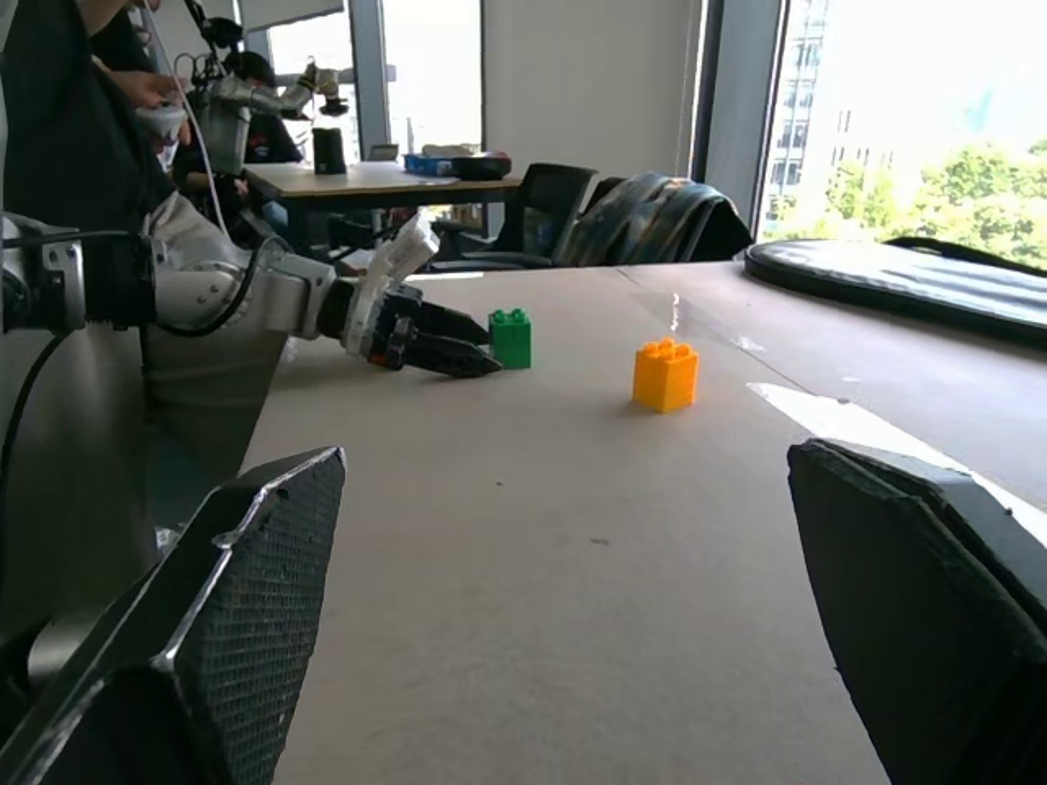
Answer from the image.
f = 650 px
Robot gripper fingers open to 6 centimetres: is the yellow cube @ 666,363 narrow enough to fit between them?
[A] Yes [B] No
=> A
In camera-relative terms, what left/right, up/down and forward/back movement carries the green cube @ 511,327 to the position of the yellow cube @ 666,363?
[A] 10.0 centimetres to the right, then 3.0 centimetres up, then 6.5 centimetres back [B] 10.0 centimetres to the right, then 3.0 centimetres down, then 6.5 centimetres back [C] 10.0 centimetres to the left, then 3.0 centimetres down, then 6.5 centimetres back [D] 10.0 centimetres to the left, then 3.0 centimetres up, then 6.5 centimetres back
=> B
